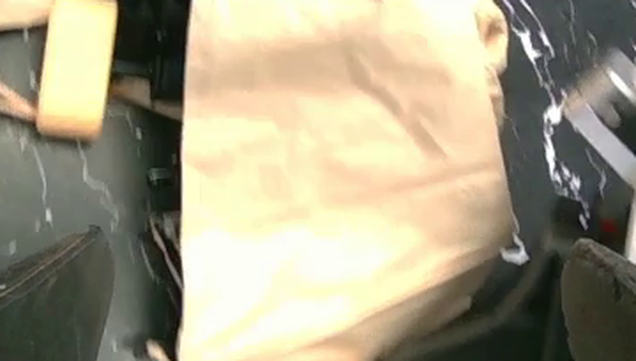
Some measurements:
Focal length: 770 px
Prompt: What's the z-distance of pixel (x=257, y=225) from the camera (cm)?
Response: 28.5

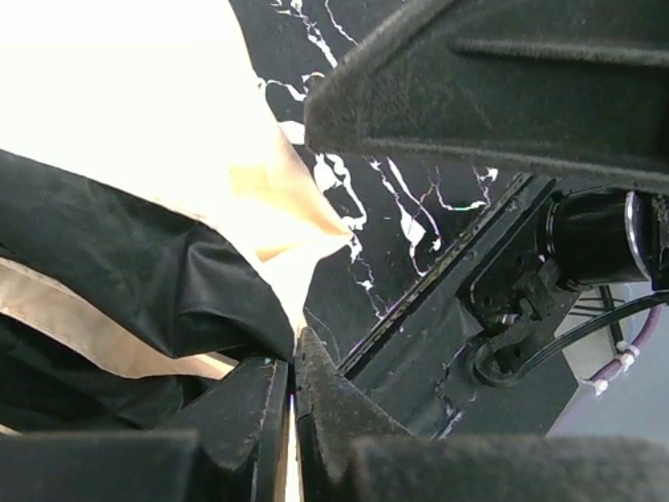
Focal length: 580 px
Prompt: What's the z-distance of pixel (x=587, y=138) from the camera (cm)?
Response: 12.0

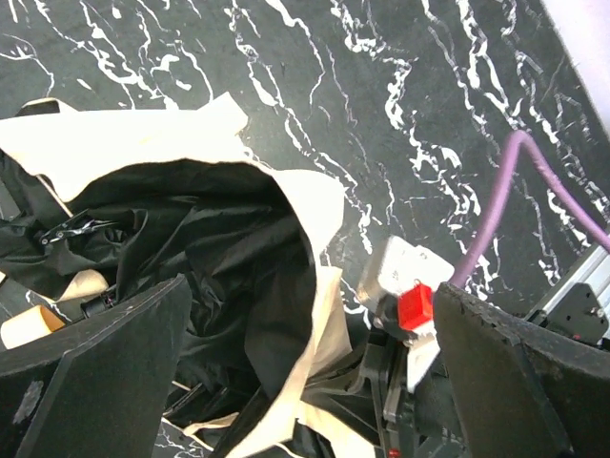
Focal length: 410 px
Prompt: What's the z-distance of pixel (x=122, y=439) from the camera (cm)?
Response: 9.6

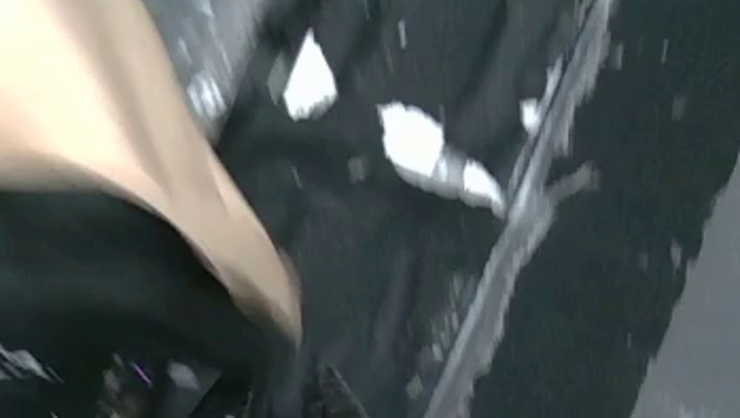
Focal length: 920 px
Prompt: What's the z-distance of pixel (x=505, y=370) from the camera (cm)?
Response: 23.2

